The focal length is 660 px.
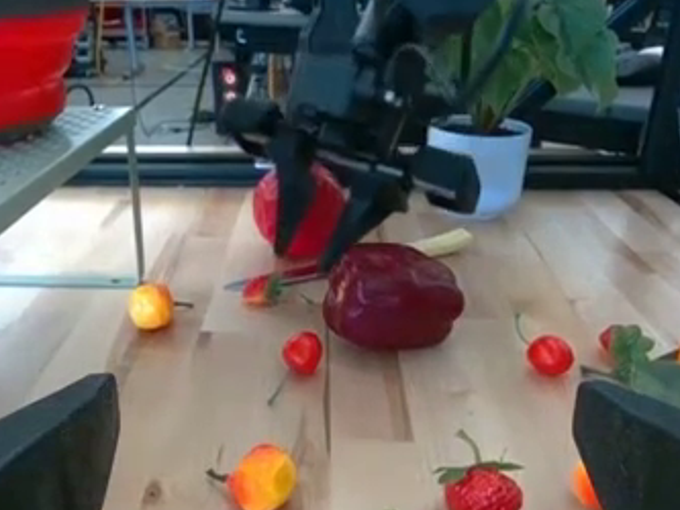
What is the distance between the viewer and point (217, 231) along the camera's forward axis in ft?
1.962

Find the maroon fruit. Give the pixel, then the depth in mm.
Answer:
[393, 296], 420 mm

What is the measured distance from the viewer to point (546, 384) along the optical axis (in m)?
0.408

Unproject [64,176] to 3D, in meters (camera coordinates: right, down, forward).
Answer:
(-0.142, -0.040, 0.333)

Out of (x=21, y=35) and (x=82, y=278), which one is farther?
(x=82, y=278)

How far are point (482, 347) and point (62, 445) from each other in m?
0.388

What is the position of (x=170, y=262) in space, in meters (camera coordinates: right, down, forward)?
(-0.142, 0.006, 0.541)

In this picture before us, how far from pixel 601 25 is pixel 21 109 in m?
0.484

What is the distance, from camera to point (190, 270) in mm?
528

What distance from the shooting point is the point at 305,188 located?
0.418 m

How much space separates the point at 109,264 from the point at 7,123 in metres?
0.194

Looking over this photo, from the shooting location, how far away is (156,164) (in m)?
0.732

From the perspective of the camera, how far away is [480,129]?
0.665 meters

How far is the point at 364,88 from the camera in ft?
1.303

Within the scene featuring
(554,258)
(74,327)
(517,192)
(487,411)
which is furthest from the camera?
(517,192)

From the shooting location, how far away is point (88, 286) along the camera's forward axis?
0.499 metres

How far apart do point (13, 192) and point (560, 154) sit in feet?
2.293

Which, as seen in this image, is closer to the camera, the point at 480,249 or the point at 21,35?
the point at 21,35
